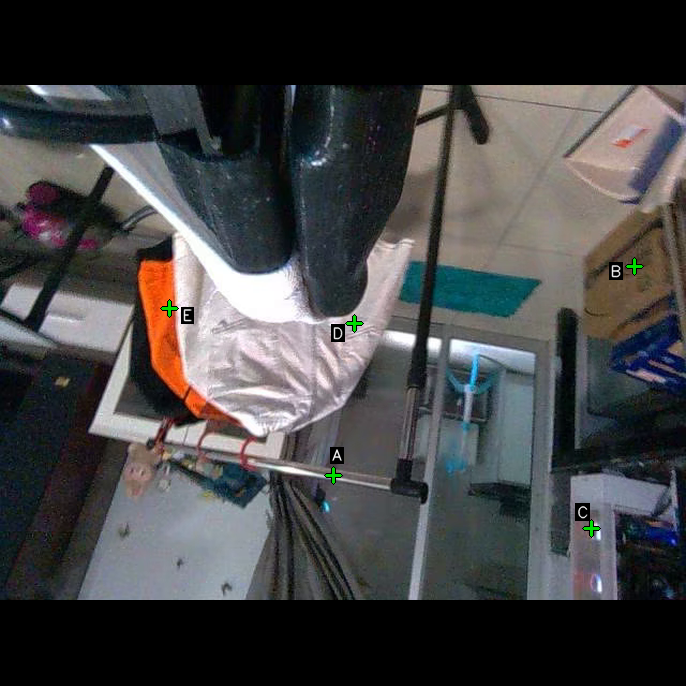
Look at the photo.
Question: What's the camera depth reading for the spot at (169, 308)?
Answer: 908 millimetres.

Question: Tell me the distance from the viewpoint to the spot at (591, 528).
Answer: 1280 millimetres.

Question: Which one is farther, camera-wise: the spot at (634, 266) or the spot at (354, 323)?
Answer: The spot at (634, 266).

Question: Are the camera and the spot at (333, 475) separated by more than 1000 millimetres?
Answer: No.

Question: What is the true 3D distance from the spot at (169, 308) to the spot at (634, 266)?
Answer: 1175 millimetres.

